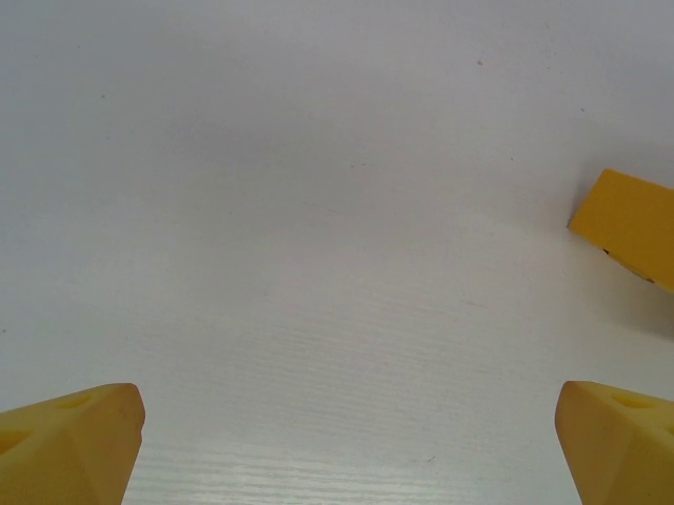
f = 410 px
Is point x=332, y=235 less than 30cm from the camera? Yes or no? Yes
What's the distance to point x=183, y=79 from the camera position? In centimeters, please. 20.4cm
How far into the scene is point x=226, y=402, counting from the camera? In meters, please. 0.196m
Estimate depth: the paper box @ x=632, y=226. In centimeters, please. 21.4cm
